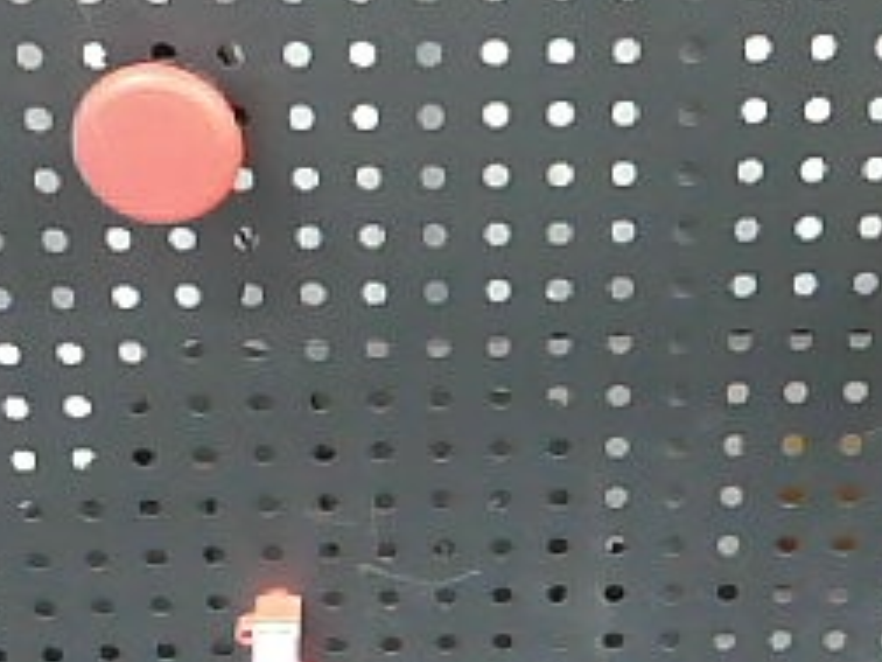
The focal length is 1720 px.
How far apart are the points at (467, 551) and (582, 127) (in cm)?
12.5
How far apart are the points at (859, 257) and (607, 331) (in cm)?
6.7
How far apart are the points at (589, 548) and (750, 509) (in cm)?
4.6
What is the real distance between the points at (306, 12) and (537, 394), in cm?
11.7
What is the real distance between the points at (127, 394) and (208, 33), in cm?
10.0
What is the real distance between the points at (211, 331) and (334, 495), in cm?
5.9
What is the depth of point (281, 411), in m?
0.456
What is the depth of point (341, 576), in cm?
48.0
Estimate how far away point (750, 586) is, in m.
0.481
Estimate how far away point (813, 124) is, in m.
0.423
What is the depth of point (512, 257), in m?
0.438
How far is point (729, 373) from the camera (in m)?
0.455
